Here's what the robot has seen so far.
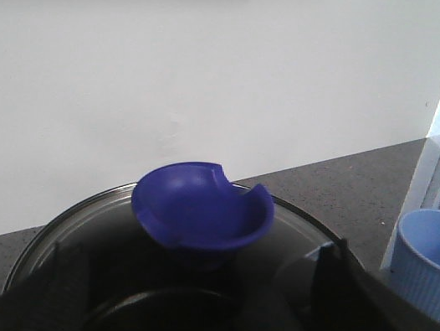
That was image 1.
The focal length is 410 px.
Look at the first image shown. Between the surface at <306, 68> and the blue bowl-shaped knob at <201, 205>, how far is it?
37.9 cm
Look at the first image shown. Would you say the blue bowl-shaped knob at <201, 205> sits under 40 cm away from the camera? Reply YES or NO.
YES
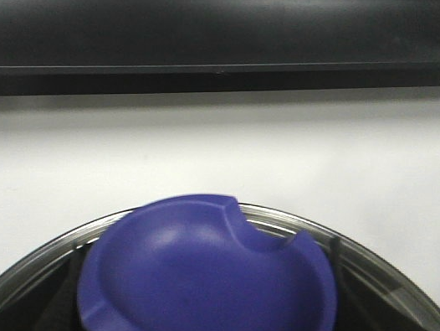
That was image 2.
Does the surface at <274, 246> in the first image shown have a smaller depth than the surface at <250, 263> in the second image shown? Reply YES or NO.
NO
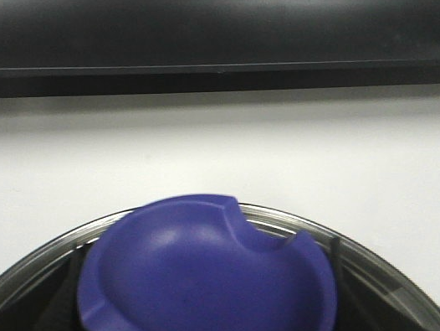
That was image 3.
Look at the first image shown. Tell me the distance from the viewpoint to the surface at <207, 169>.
19.5 cm
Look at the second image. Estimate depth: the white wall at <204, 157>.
42.6 cm
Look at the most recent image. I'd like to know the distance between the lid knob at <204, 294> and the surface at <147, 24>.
27.2 cm
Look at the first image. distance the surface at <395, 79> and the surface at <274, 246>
44.8 cm
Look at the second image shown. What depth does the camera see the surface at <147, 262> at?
10.7 cm
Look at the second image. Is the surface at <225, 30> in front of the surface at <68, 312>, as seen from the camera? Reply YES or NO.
NO
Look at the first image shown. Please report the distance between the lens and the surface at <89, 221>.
22.4 cm
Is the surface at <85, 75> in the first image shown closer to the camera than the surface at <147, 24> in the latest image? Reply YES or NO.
NO
